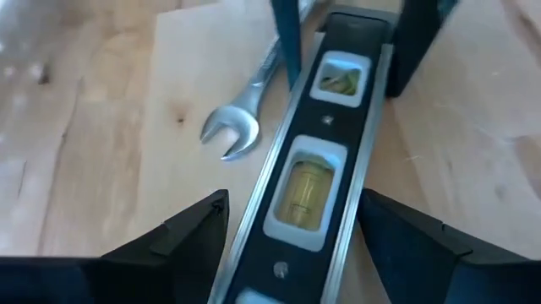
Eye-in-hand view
Checking: how far is the silver wrench at (x=241, y=119) from my camera right now?
~141 mm

Guess how far the surface at (x=62, y=159) is from the lens.
~145 mm

What's the straight distance from the surface at (x=46, y=22) over to the black-and-silver bar level at (x=308, y=181)?
~220 mm

Estimate depth: the surface at (x=409, y=253).
~74 mm

Of the black-and-silver bar level at (x=308, y=181) and the surface at (x=46, y=22), is the latter farther from the camera? Write 1 for yes and 0 for no.
1

